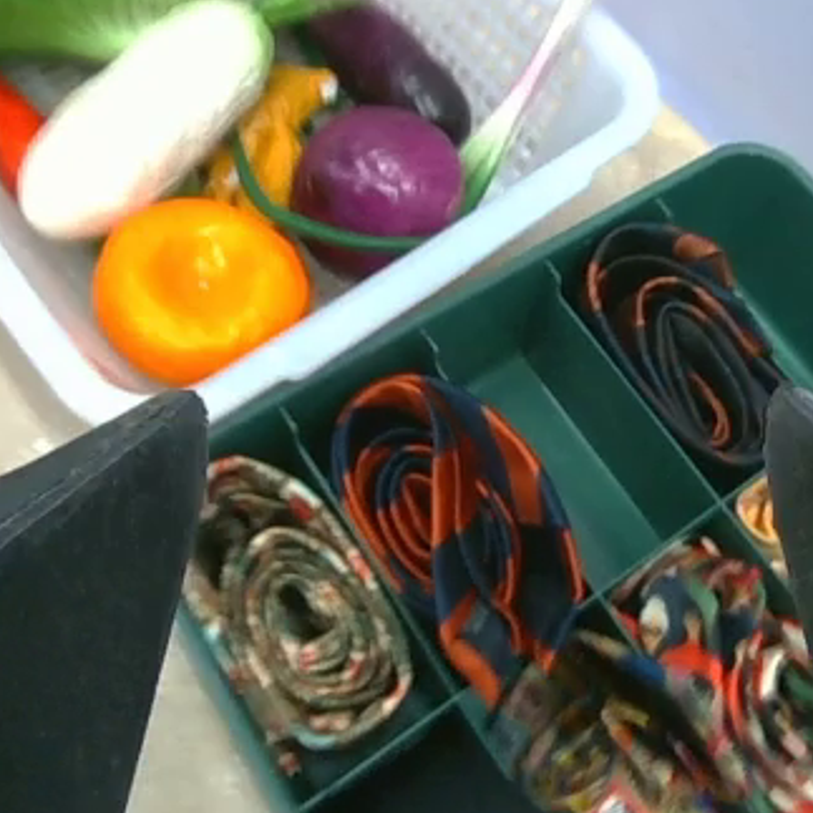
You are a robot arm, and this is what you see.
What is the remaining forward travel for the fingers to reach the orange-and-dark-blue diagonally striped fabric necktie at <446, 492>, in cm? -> 8.4 centimeters
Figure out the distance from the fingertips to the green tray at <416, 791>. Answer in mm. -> 217 millimeters
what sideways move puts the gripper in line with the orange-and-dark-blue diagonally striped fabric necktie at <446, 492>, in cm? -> left 1.4 centimeters
